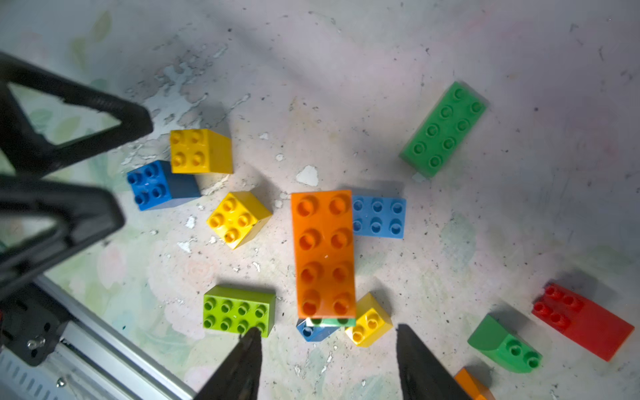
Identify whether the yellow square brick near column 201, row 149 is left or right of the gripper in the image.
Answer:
left
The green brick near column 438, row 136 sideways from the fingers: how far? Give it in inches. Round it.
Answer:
4 inches to the right
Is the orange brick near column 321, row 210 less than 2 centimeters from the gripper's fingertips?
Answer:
no
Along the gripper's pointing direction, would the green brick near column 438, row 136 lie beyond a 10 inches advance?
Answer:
no
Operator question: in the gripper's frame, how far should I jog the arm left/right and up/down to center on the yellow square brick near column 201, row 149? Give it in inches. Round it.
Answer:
4 inches to the left, then 2 inches up
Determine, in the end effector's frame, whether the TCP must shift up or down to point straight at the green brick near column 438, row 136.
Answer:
up
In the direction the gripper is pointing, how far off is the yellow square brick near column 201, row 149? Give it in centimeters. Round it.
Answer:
approximately 12 centimeters
